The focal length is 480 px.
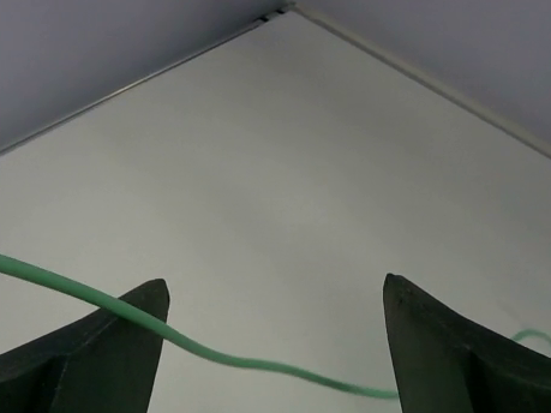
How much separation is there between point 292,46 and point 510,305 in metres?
0.437

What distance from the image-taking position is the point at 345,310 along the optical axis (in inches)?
15.04

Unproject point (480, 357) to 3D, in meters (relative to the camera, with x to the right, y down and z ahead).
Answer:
(0.036, 0.026, 0.080)

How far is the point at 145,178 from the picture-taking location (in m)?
0.511

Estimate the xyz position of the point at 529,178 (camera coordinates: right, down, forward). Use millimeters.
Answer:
(246, -27, 449)

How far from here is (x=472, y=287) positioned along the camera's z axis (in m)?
0.381

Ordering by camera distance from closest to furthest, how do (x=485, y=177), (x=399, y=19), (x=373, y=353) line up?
(x=373, y=353)
(x=485, y=177)
(x=399, y=19)

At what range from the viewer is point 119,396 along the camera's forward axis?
10.7 cm

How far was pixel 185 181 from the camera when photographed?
19.74 inches

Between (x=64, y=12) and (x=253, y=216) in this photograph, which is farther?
(x=64, y=12)

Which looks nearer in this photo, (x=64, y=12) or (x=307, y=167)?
(x=307, y=167)

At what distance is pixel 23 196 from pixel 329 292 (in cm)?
35.0

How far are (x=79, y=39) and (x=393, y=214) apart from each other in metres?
0.449

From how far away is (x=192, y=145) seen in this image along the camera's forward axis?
1.763 feet

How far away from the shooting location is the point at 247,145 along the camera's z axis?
0.525 meters

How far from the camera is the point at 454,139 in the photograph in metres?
0.495

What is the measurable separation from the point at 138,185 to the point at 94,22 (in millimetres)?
247

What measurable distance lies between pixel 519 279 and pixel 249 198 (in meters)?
0.255

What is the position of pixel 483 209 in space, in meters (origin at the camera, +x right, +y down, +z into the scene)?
(0.192, 0.003, 0.431)

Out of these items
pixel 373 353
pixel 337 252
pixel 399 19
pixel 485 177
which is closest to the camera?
pixel 373 353

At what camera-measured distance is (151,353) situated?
13.1cm

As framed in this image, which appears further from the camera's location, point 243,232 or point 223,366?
point 243,232

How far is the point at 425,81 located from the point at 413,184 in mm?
172
